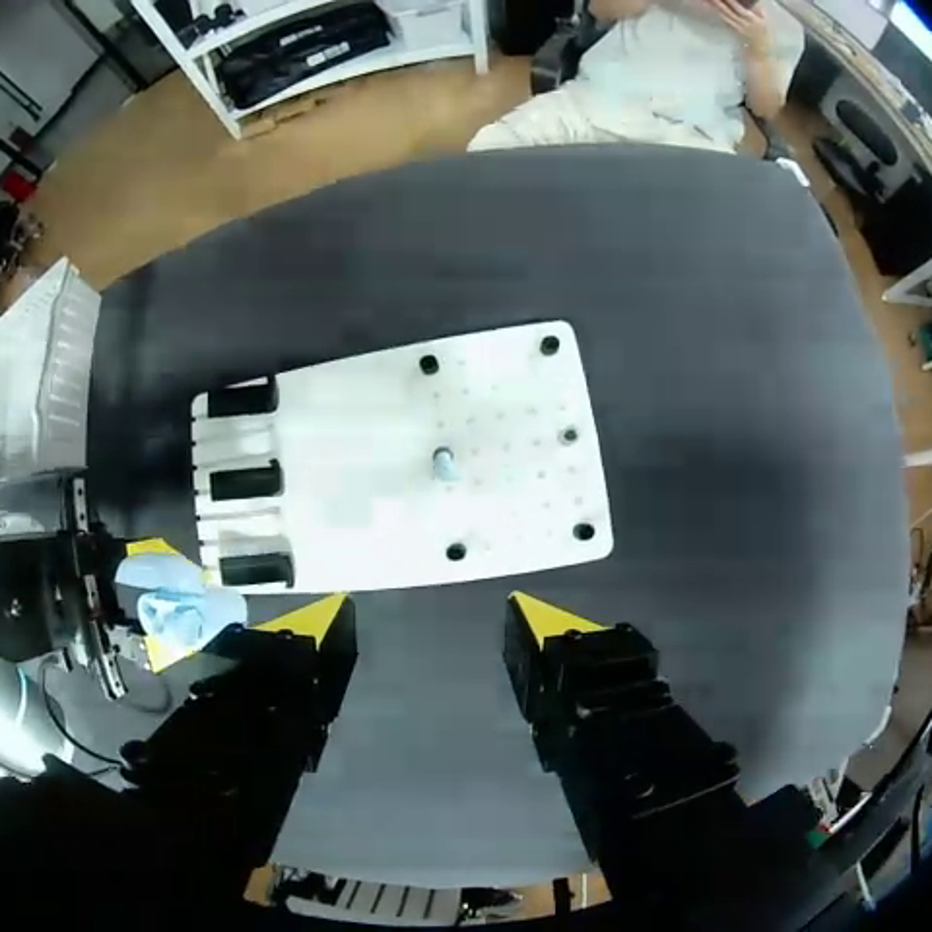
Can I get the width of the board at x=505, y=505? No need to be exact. Around 16 cm.
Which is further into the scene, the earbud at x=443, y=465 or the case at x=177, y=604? The earbud.
